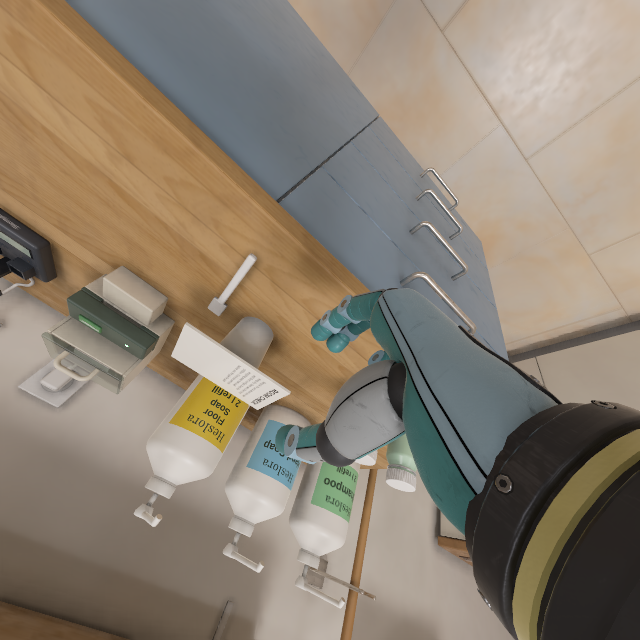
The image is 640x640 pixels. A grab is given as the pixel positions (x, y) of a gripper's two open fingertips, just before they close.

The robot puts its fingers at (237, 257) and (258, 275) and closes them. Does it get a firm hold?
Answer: No

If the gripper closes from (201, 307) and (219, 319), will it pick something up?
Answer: No

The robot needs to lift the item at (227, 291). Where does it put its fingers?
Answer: [[221, 279], [240, 295]]

